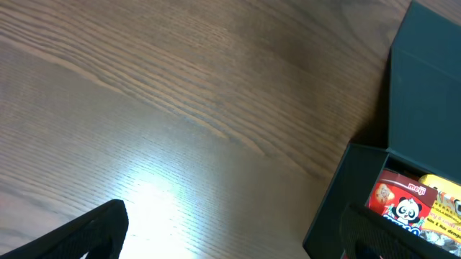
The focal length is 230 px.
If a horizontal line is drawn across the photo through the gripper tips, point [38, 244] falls below it.
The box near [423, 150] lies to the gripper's right.
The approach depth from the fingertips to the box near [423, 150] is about 187 millimeters.
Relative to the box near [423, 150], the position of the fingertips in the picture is lower.
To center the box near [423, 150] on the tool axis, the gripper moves 247 millimeters to the right and 84 millimeters down.
